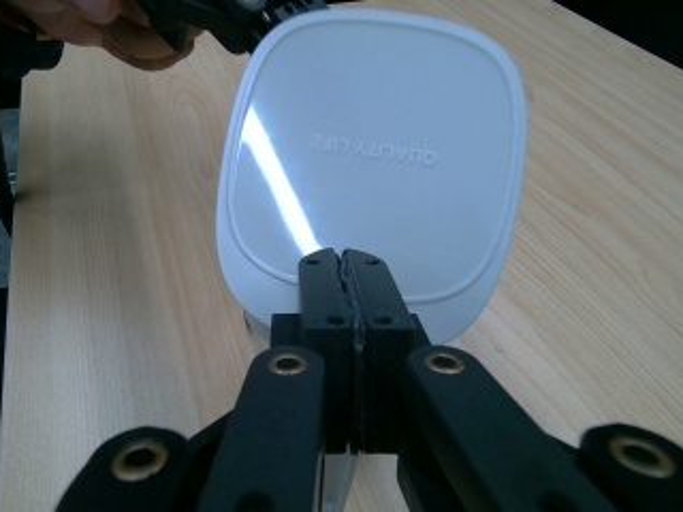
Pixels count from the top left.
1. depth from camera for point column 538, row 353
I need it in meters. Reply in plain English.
Point column 538, row 353 sits about 0.250 m away.
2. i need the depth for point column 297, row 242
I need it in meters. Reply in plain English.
0.133 m or so.
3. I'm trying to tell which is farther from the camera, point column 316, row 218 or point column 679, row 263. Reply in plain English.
It would be point column 679, row 263.
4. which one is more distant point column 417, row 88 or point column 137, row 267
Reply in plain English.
That would be point column 137, row 267.
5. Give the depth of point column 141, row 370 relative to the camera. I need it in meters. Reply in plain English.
It's roughly 0.218 m from the lens.
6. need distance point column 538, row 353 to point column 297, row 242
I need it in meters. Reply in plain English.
About 0.173 m apart.
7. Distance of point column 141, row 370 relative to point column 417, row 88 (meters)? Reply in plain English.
Around 0.179 m, point to point.
